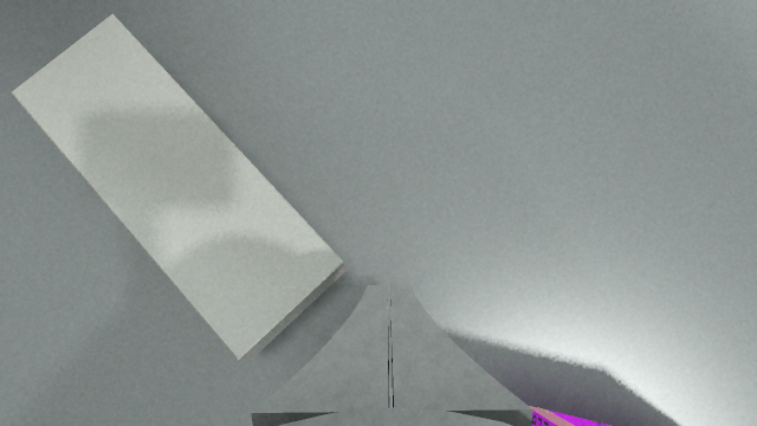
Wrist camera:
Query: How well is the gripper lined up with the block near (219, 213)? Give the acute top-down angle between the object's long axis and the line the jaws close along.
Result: 48°
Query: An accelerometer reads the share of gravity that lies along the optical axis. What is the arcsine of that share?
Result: 78°
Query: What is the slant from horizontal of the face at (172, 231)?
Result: 0°
